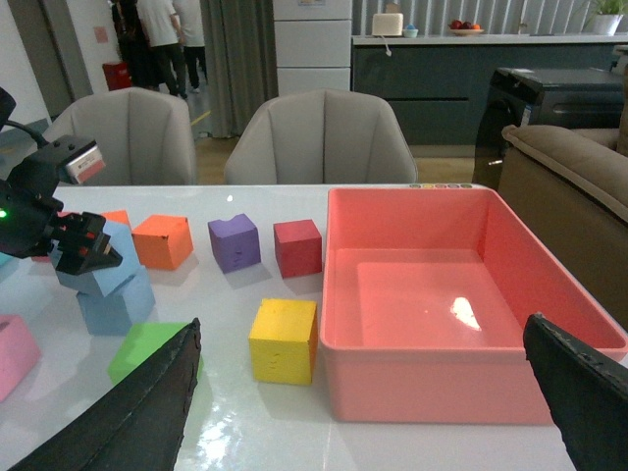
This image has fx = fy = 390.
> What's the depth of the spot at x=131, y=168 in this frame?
Close to 109.1 cm.
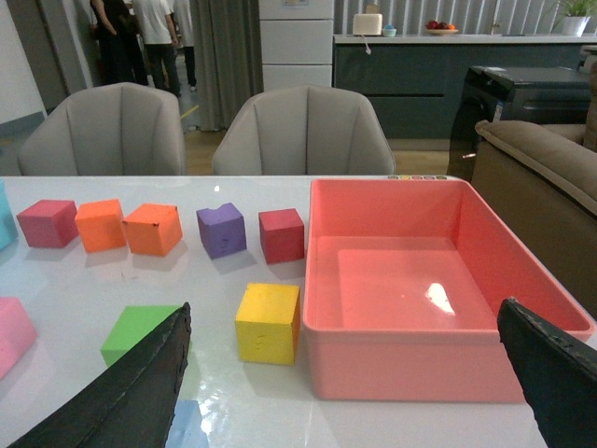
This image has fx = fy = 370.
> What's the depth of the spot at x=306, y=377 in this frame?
Close to 39.8 cm.
